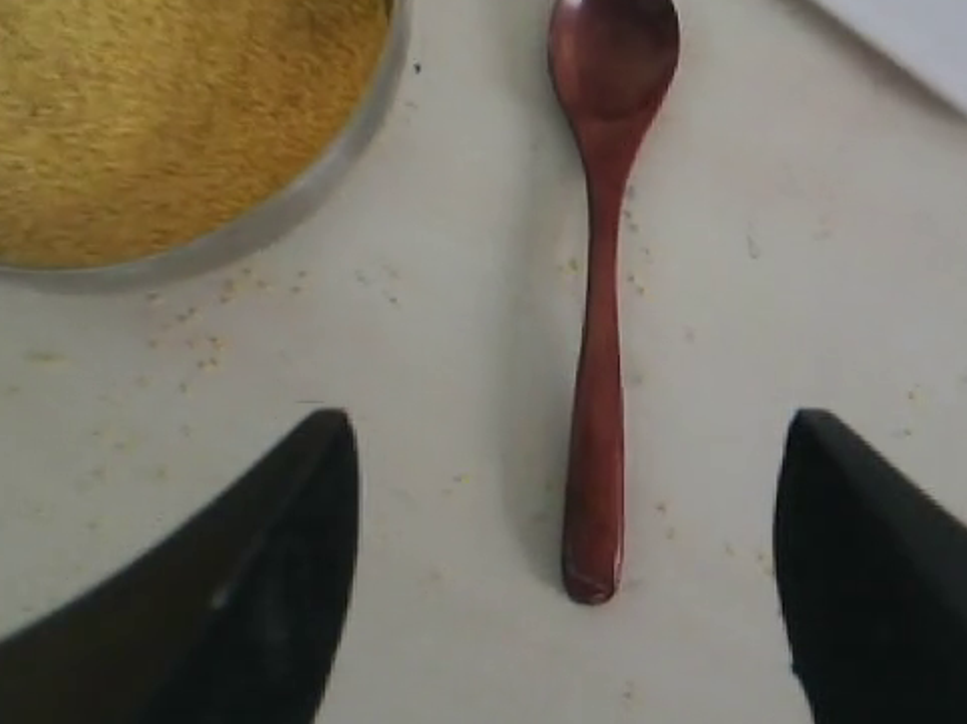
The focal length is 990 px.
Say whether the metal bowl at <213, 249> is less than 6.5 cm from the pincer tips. no
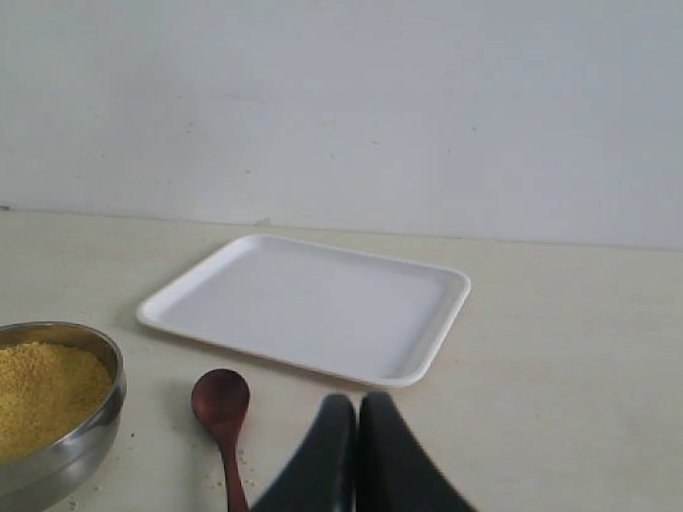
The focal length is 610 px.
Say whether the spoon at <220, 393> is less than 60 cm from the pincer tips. yes
